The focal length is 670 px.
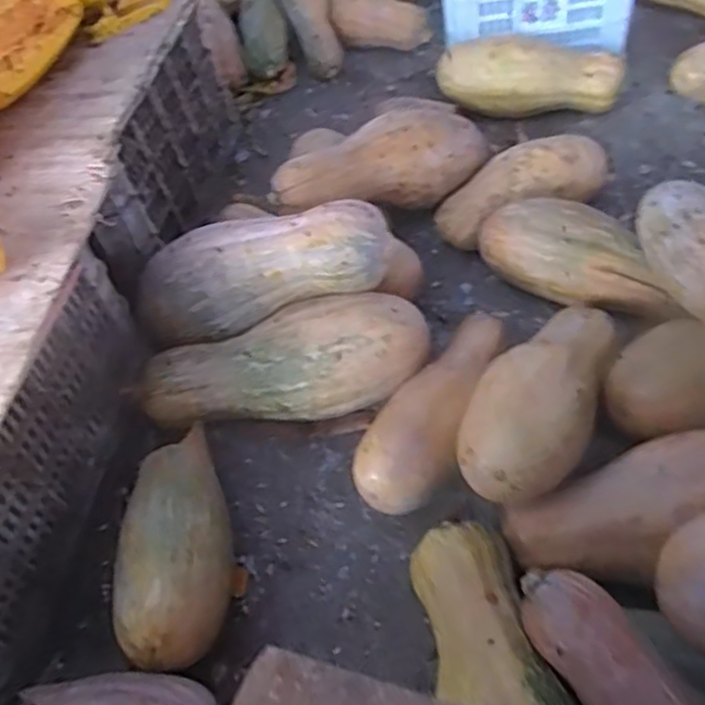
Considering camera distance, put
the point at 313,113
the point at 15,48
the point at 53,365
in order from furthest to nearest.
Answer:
the point at 313,113 > the point at 15,48 > the point at 53,365

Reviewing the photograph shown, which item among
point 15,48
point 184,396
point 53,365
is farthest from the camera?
point 15,48

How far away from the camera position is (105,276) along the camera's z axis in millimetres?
878

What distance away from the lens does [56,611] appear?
2.597ft

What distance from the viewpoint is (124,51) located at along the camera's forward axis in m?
1.046

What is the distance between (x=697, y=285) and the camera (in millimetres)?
765

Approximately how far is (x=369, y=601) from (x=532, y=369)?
32.0 centimetres

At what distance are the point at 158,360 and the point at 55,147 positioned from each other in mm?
321

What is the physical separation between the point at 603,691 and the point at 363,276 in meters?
0.510

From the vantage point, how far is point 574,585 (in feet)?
1.991

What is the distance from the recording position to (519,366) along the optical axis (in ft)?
2.384

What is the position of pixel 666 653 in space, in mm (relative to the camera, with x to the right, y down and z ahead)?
(295, 282, 632)

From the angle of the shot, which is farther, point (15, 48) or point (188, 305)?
point (15, 48)

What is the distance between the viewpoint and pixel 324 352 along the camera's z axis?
81.7 cm

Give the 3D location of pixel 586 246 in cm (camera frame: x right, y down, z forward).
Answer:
(30.8, -13.9, 88.4)

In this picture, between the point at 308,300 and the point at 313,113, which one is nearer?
the point at 308,300

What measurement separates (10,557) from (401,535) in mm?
434

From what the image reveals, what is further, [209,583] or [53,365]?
[53,365]

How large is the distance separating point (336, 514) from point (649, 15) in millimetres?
1263

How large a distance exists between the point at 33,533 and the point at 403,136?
2.408 feet

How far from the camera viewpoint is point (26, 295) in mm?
739

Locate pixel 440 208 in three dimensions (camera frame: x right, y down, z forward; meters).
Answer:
(0.137, -0.223, 1.042)

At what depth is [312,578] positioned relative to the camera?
2.604ft
